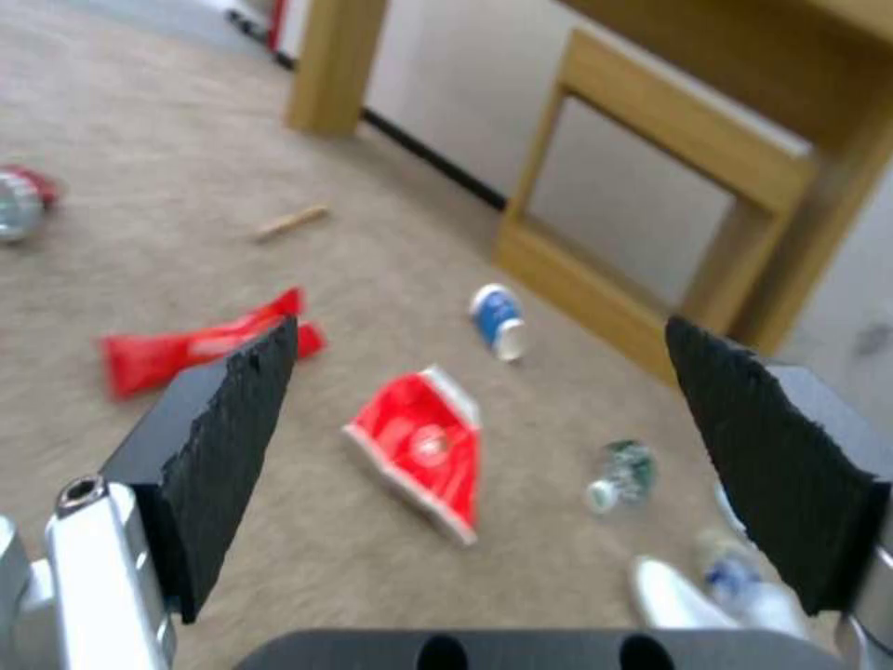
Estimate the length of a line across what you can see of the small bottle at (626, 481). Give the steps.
Actual size ≈ 7.3 cm
Opposite edges: (605, 472), (649, 492)
Apparent size = sqrt((649 - 605)^2 + (492 - 472)^2) = 48 px
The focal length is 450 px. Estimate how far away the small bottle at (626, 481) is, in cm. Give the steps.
Distance from the camera = focal length * actual size / apparent size = 450 * 7.3 / 48 = 68.4 cm
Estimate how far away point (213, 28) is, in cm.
196.6
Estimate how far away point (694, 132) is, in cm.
106.8
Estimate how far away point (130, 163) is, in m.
0.770
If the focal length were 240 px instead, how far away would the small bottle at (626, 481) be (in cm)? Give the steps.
Distance from the camera = focal length * actual size / apparent size = 240 * 7.3 / 48 = 36.5 cm
